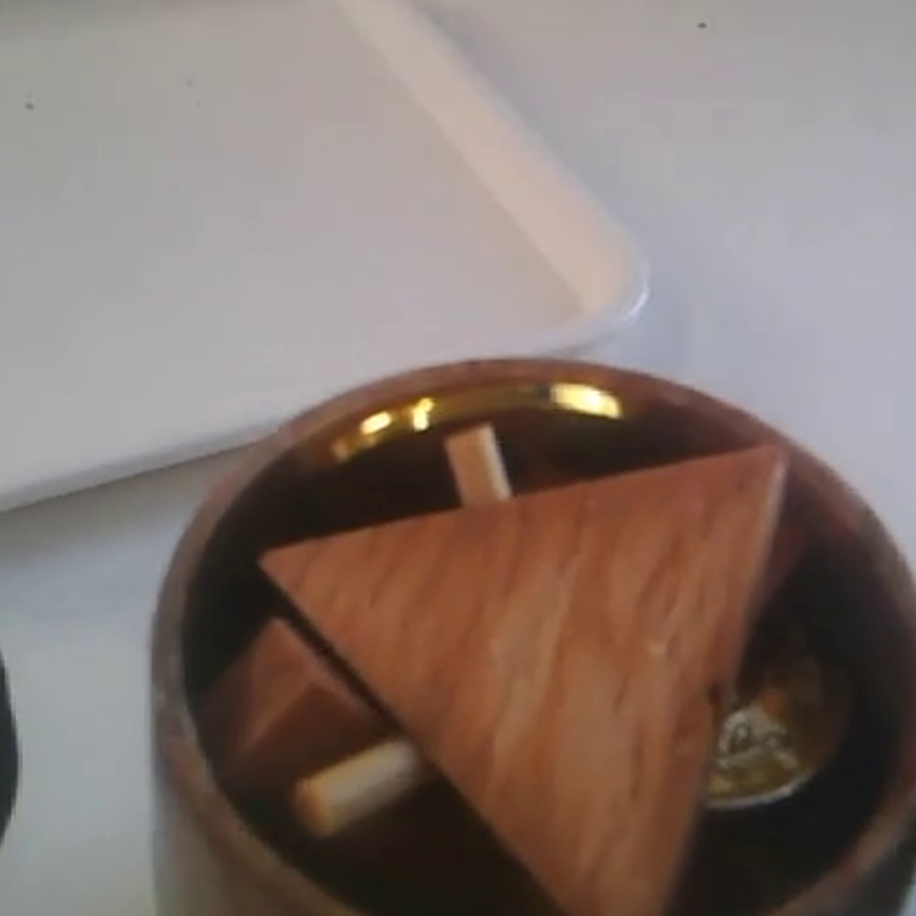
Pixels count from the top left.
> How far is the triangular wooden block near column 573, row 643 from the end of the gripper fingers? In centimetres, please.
3.7 centimetres
